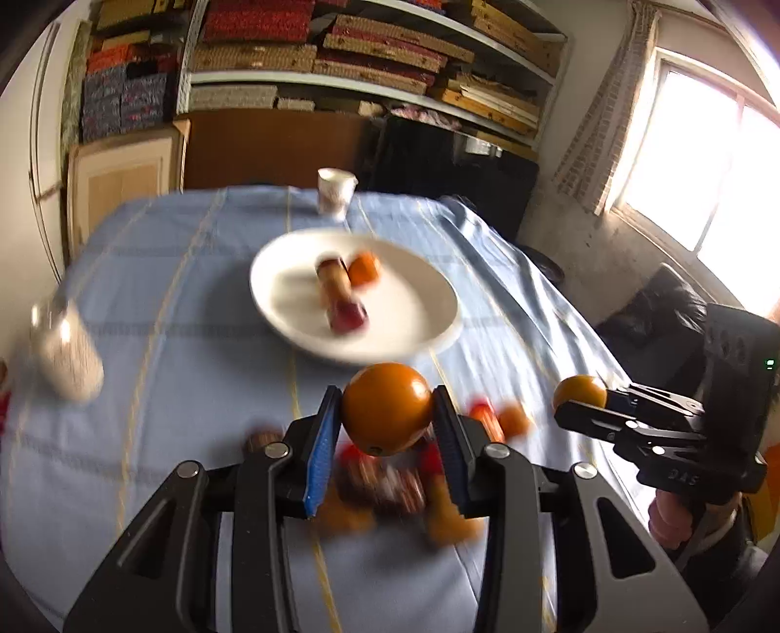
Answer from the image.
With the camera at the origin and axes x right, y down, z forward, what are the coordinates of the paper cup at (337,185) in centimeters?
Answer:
(-8.9, -24.8, 50.5)
